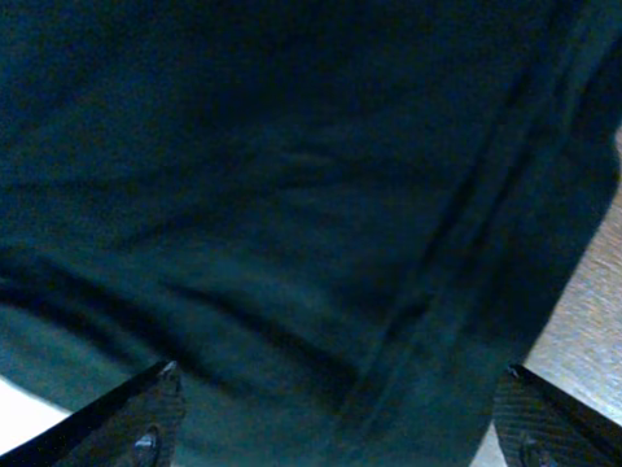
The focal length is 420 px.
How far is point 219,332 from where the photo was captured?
14.9cm

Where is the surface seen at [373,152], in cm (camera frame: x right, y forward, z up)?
(2.0, 12.9, 2.5)

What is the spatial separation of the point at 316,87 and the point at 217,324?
8.8 cm

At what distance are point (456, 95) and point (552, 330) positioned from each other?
0.074 meters

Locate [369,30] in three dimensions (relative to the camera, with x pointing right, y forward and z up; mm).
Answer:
(18, 123, 60)

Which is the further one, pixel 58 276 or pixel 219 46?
pixel 58 276

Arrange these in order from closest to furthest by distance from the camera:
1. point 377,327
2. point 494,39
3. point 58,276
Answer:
point 494,39
point 377,327
point 58,276

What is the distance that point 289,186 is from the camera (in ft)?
0.452

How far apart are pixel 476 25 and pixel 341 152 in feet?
0.170

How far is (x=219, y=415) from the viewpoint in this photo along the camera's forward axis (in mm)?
150

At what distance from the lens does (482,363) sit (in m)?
0.124

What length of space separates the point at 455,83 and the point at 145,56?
0.104 metres

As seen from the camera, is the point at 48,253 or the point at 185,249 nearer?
the point at 185,249

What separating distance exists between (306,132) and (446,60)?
0.047 metres

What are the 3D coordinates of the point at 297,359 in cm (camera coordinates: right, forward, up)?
(-0.4, 14.1, -4.2)

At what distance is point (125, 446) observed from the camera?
73mm

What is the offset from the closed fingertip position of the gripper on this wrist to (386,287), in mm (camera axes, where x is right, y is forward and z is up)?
(18, 36, 18)

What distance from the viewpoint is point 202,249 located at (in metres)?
0.150

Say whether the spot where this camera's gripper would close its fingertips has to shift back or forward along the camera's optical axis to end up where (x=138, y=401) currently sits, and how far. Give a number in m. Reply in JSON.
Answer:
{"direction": "back", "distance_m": 0.018}

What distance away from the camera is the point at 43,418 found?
0.182 m

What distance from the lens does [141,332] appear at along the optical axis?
0.160 m

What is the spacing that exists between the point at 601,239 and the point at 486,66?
58mm

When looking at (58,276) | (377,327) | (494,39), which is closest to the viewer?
(494,39)

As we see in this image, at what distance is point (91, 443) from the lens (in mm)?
64

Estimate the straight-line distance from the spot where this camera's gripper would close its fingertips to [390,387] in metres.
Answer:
0.045

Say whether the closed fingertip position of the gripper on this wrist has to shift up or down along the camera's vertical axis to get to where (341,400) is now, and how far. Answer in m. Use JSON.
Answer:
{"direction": "down", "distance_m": 0.020}

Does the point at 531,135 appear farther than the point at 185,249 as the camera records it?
No
